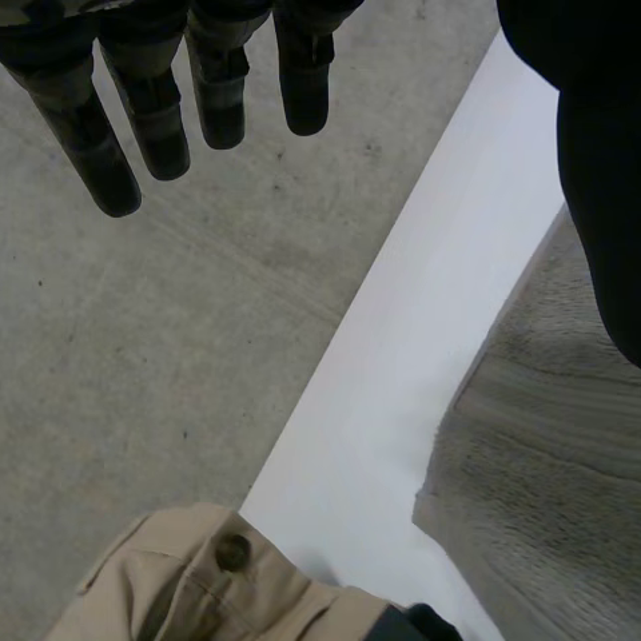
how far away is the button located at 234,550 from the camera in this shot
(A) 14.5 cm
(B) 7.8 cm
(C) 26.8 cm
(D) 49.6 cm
C
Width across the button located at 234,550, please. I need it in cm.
1.9 cm
